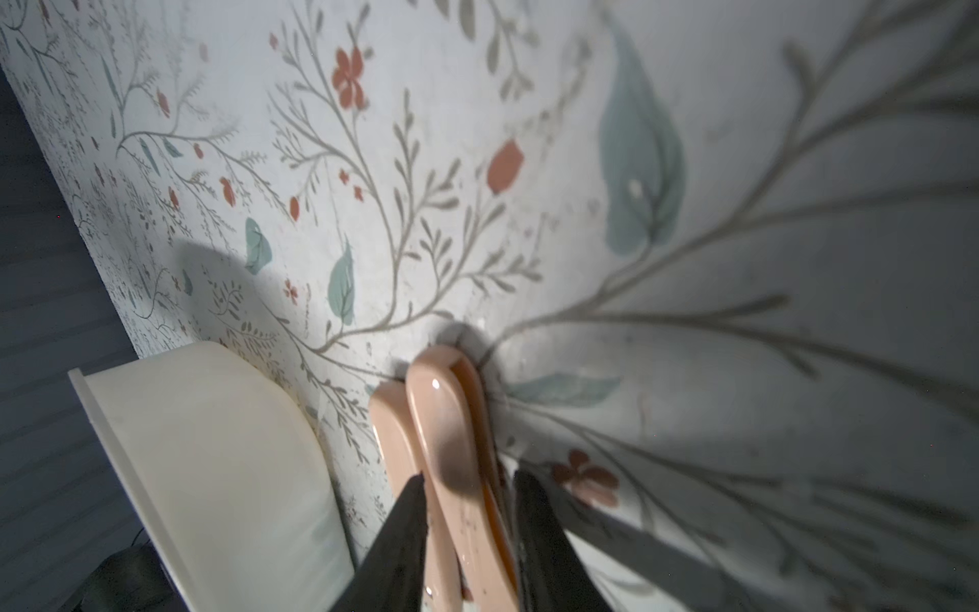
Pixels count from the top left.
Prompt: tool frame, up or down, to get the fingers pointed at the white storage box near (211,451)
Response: down

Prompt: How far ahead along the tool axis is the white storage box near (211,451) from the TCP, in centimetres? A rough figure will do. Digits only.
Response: 4

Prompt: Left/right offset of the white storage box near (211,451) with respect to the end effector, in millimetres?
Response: 110 to the left

